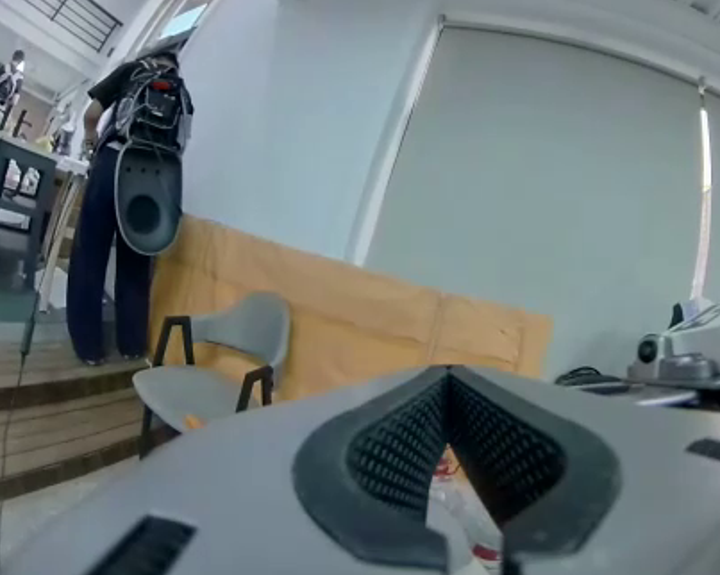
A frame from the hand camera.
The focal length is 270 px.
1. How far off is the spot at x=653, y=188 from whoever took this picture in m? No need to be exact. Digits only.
0.73
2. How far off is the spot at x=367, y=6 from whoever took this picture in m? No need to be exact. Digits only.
1.10
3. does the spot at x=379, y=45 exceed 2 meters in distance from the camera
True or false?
False.
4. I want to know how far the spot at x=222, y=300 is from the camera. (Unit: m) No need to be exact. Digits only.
1.34
